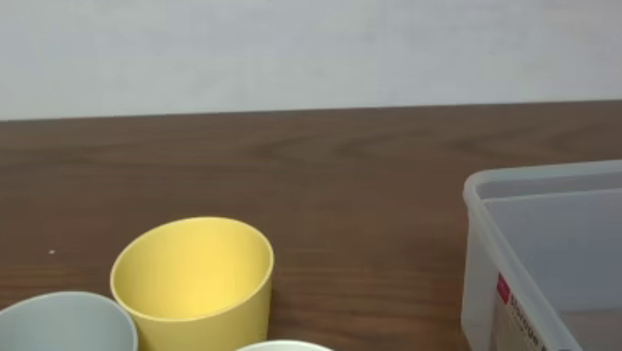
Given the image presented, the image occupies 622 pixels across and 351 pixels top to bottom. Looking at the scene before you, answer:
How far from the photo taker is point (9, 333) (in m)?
0.222

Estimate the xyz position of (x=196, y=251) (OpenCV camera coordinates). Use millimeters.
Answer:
(-62, 41, 284)

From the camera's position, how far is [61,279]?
0.364 metres

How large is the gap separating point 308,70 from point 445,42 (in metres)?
0.144

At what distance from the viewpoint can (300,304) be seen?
0.344 m

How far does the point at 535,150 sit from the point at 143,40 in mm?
407

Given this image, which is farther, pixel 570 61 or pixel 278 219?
pixel 570 61

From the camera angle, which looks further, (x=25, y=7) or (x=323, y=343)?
(x=25, y=7)

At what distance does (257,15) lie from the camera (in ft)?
1.792

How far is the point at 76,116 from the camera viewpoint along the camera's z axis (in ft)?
1.971

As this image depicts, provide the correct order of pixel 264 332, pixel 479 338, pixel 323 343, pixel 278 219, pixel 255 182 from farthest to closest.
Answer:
pixel 255 182
pixel 278 219
pixel 323 343
pixel 479 338
pixel 264 332

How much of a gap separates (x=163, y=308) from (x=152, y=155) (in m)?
0.268

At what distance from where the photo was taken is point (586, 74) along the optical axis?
0.594 meters

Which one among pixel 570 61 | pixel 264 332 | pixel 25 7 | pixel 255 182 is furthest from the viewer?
pixel 570 61

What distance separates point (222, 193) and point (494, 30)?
0.327m

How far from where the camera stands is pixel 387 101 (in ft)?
1.970

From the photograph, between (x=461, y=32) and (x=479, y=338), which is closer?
(x=479, y=338)

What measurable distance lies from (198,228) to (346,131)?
30.6 centimetres

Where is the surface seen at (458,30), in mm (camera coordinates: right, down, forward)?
(149, -148, 563)

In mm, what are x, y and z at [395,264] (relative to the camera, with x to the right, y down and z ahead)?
(59, 63, 379)

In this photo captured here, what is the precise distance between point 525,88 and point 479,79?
0.053 metres

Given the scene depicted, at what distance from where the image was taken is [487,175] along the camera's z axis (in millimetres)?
284

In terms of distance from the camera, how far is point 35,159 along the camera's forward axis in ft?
1.712
